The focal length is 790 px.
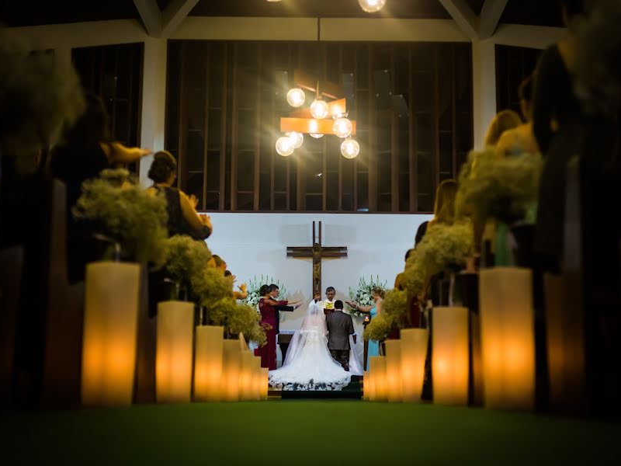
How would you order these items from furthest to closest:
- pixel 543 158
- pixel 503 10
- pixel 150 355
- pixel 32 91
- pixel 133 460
pixel 503 10
pixel 150 355
pixel 543 158
pixel 32 91
pixel 133 460

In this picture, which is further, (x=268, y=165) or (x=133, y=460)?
(x=268, y=165)

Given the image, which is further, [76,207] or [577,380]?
[76,207]

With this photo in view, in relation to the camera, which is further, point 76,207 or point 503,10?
point 503,10

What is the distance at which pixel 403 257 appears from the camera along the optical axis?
1336 cm

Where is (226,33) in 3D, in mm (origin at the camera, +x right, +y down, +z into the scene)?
(-1479, -3498, 13817)

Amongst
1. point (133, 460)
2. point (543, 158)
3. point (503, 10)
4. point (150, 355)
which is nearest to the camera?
point (133, 460)

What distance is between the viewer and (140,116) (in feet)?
44.1

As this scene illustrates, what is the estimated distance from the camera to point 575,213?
91.5 inches

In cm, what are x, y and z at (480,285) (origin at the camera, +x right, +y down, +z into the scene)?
(62, 19, 284)

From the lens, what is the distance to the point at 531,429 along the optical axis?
6.54 feet

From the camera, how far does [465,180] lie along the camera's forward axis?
10.5 feet

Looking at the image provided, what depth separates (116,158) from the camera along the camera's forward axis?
151 inches

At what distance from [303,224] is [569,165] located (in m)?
11.1

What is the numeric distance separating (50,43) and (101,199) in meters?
11.0

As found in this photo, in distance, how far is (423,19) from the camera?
1385 cm

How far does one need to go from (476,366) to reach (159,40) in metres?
11.5

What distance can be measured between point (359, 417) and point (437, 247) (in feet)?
5.09

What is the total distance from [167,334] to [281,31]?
10.8 meters

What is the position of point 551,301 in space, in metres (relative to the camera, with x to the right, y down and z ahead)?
(0.78, 0.22, 2.53)

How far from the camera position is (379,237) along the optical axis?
13361 mm

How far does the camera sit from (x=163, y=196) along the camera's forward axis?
3511 millimetres

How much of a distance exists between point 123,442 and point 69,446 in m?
0.13
